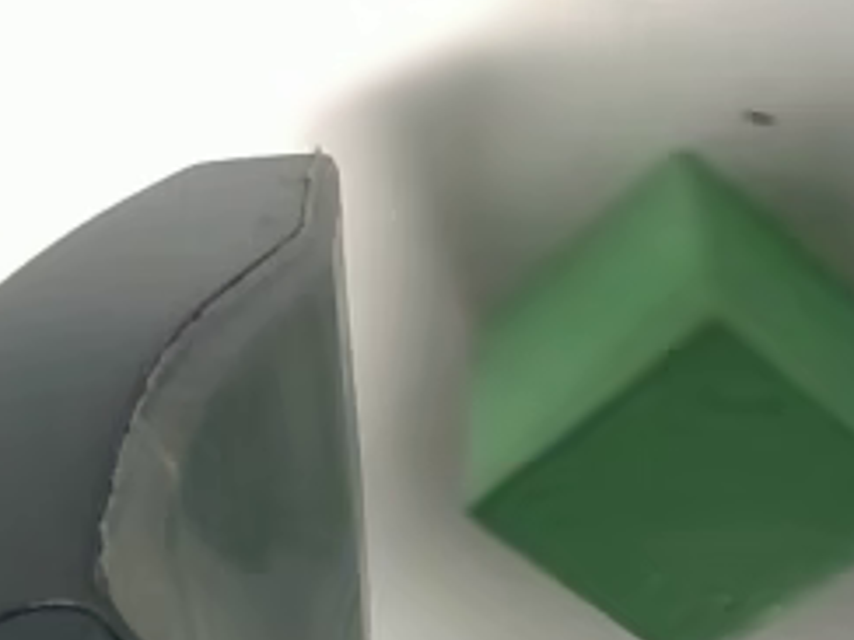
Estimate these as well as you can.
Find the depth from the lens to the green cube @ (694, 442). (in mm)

155mm

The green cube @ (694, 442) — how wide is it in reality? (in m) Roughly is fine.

0.05m

